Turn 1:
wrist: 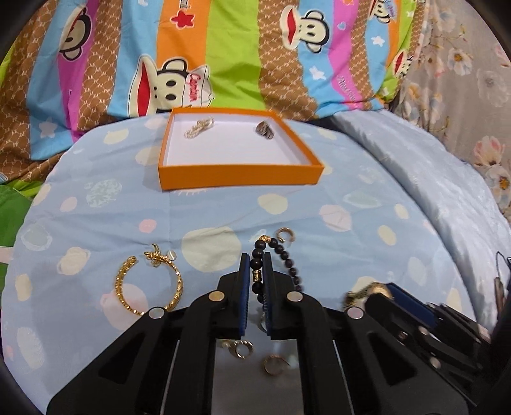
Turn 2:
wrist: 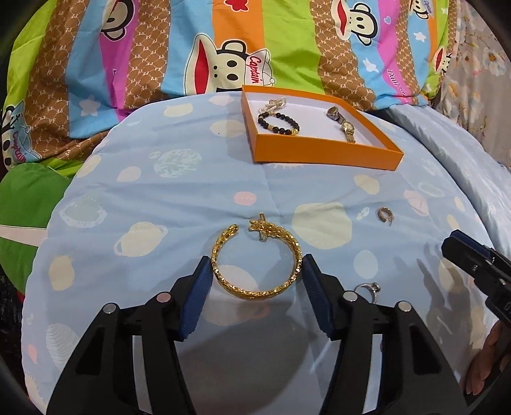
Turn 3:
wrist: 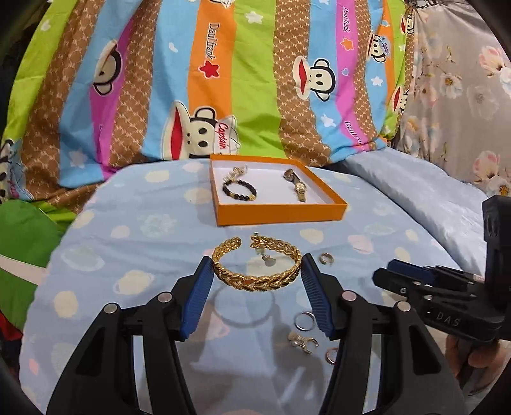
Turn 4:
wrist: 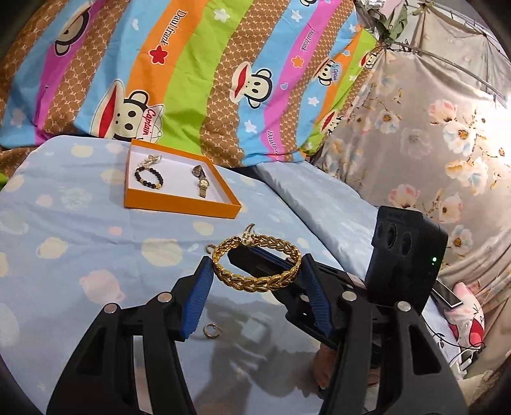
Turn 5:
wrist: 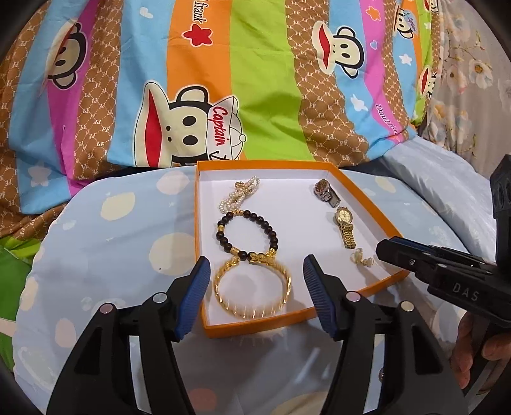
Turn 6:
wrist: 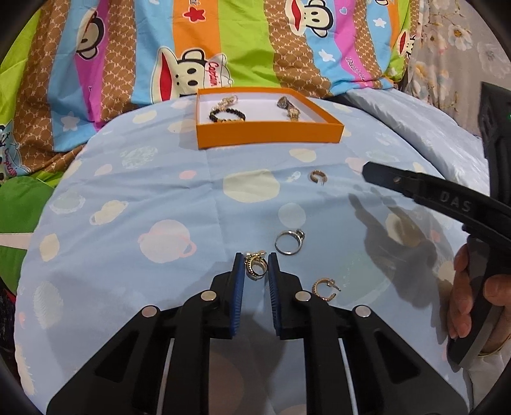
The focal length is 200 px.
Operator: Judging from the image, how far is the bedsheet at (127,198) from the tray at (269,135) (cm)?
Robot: 18.1
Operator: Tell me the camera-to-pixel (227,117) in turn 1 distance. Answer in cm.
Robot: 35.8
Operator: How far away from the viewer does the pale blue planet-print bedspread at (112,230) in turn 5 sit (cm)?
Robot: 17.4
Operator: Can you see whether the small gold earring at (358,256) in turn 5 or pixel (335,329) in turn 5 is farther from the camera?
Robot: small gold earring at (358,256) in turn 5
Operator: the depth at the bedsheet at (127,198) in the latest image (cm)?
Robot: 16.9
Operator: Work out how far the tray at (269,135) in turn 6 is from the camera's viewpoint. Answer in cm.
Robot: 23.8
